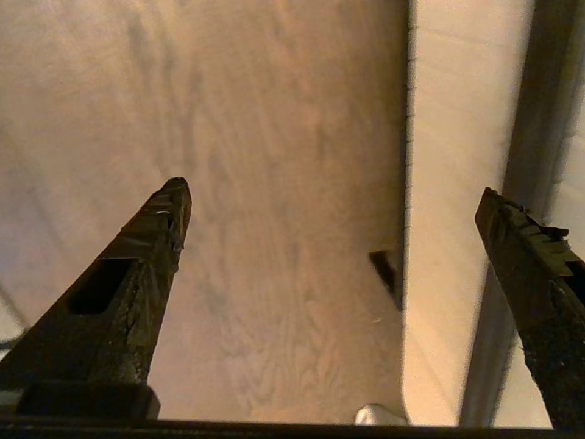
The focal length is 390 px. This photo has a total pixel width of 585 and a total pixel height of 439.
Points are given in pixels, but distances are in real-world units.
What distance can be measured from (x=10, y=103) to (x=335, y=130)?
31.4 centimetres

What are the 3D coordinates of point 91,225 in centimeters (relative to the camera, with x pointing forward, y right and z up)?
(43.4, -22.2, -0.7)

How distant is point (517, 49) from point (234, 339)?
1.633 feet

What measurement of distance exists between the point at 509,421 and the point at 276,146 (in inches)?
12.59

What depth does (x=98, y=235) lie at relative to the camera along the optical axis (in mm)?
441

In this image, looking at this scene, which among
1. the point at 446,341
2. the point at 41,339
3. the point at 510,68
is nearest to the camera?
the point at 41,339

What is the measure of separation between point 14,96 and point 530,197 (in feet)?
1.368

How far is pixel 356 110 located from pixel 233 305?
11.70 inches

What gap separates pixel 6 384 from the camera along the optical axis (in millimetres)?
62

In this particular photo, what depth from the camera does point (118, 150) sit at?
39.9 centimetres

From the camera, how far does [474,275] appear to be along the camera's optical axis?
25.8 centimetres

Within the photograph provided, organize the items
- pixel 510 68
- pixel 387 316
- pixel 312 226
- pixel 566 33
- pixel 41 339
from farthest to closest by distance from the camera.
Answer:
pixel 387 316, pixel 312 226, pixel 510 68, pixel 566 33, pixel 41 339

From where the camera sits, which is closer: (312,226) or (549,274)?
(549,274)

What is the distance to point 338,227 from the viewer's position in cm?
50.0

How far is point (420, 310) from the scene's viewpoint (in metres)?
0.374

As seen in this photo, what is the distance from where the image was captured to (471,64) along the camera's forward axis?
8.46 inches

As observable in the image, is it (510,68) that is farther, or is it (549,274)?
(510,68)

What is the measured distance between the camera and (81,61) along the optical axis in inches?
13.91

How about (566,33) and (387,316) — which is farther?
(387,316)

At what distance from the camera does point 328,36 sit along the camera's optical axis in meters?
0.382

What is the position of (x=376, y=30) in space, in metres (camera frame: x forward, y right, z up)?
(0.387, 0.085, 0.188)

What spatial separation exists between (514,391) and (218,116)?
1.119ft

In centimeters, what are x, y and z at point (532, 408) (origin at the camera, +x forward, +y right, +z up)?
(21.5, 13.6, -10.7)
